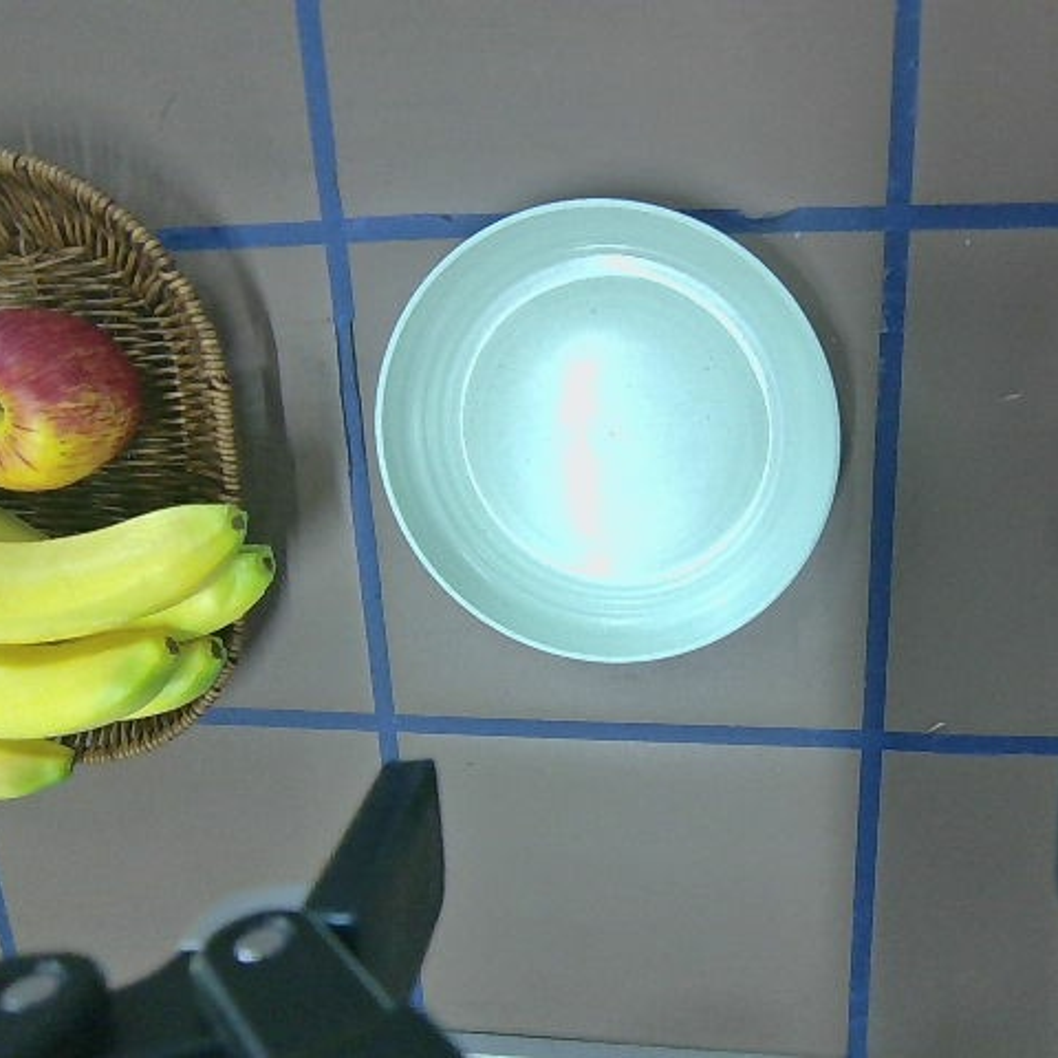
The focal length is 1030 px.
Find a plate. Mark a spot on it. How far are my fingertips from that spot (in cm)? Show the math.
Where the fingertips would meet: at (748, 776), depth ≈ 15.9 cm
Plate: at (605, 424), depth ≈ 45.0 cm
Ahead = object depth - fingertip depth = 45.0 - 15.9 = 29.1 cm
Right of the fingertips ≈ -4.2 cm
Down from the fingertips ≈ -8.3 cm
Straight-line distance = √(ahead² + right² + down²) = √(29.1² + (-4.2)² + (-8.3)²) = 30.6 cm
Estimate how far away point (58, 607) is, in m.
0.401
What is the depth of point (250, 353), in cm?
46.4
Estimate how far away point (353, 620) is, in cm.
49.8
